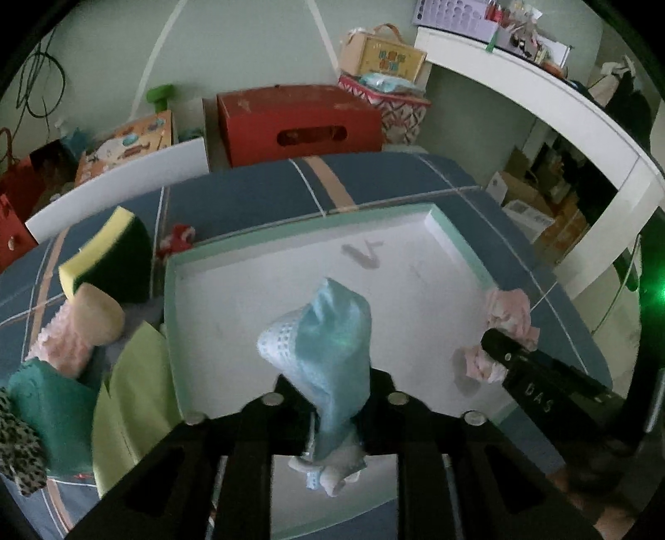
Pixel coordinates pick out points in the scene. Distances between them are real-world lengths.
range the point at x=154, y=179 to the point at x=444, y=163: 0.521 m
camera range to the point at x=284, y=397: 0.080 m
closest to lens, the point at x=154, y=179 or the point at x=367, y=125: the point at x=154, y=179
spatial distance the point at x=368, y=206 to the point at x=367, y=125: 0.295 m
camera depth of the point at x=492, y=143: 1.020 m
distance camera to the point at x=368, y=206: 0.306 m
